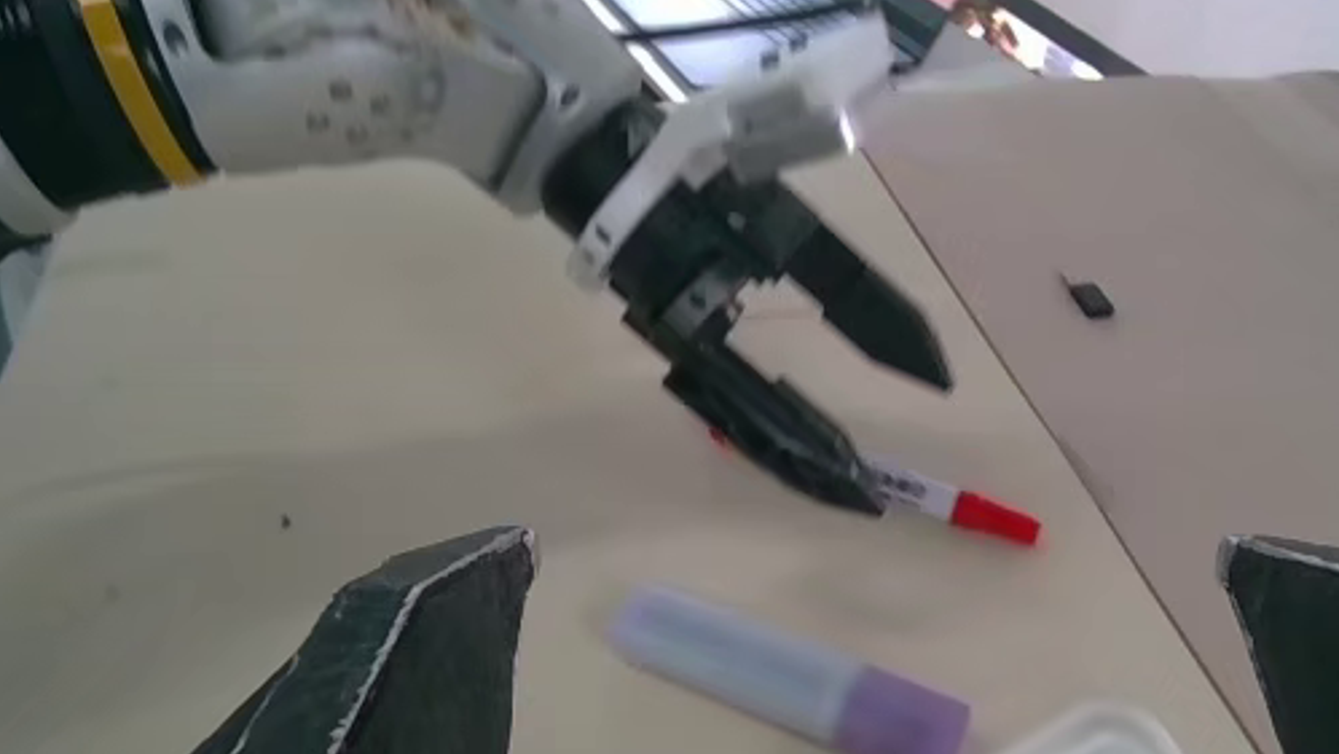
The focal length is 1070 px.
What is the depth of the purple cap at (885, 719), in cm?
30.4
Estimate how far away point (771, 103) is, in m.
0.29
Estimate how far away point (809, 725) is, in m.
0.30
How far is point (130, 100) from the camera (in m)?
0.27
